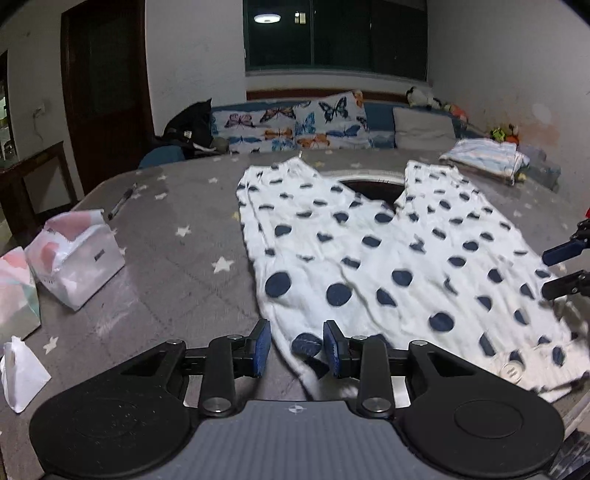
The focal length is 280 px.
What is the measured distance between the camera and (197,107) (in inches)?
60.21

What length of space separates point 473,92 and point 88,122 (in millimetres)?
3222

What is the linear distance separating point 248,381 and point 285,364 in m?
0.025

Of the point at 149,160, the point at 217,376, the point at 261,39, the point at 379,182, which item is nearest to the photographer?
the point at 217,376

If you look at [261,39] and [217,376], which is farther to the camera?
[261,39]

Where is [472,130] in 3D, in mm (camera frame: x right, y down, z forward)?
(1484, -1093, 1773)

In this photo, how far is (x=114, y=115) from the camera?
151.9cm

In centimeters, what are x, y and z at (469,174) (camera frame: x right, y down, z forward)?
(38.4, -19.2, 49.9)

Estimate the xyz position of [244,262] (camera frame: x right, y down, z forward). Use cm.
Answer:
(-4.8, 0.2, 24.9)

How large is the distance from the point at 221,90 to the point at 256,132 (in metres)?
0.469

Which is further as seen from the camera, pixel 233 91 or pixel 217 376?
pixel 233 91

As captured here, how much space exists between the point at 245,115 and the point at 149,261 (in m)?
1.677

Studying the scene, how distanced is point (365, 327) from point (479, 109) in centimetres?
255.5

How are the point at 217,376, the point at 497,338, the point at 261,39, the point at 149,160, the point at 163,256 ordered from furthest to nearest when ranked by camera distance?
the point at 261,39 → the point at 149,160 → the point at 163,256 → the point at 497,338 → the point at 217,376

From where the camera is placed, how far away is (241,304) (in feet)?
0.674

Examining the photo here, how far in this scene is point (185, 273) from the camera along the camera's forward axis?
0.775ft

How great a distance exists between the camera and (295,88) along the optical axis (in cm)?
202.7

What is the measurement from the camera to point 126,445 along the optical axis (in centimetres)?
3.9

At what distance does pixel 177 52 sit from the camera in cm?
137.9

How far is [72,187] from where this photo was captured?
1.675m

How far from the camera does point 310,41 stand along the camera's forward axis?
1959mm

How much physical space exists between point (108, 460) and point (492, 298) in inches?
9.66

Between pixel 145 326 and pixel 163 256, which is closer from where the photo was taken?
pixel 145 326
